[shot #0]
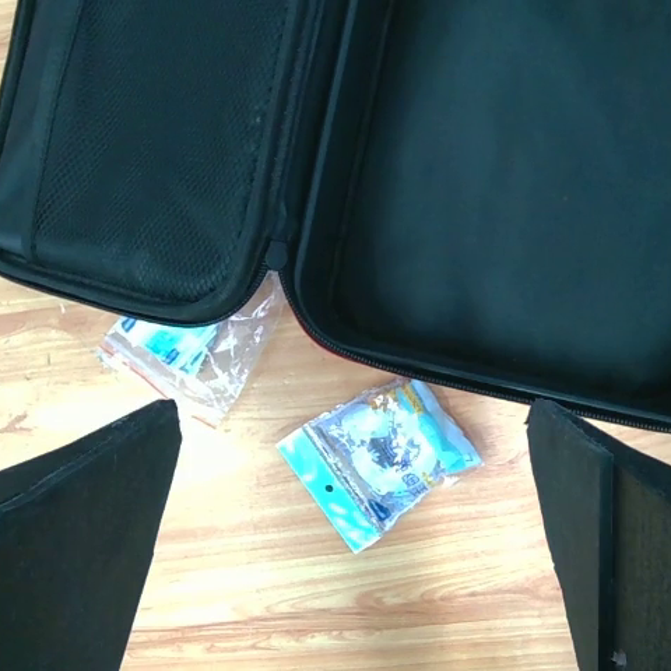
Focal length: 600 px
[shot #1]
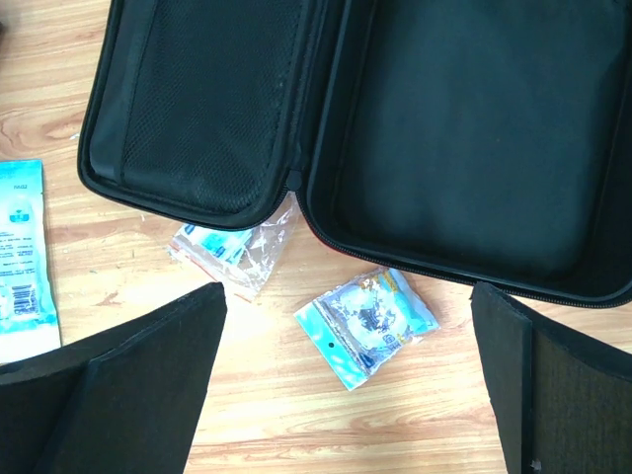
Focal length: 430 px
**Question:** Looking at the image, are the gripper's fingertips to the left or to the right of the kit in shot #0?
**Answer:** Left.

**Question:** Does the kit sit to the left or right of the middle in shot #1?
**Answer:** Right.

